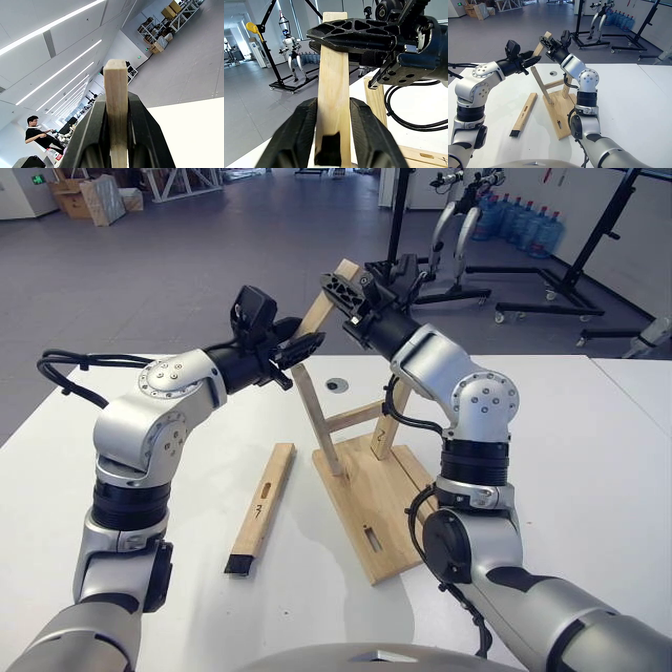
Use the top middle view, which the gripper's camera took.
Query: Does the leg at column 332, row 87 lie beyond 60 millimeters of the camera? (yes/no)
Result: yes
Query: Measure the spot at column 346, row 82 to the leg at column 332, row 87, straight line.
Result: 14 millimeters
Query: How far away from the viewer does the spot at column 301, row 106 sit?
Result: 80 millimeters
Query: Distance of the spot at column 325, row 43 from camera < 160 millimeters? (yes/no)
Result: yes
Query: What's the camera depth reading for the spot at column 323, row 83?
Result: 98 millimeters
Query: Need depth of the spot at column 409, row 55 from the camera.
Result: 83 millimeters
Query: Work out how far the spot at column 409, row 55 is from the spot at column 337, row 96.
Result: 65 millimeters
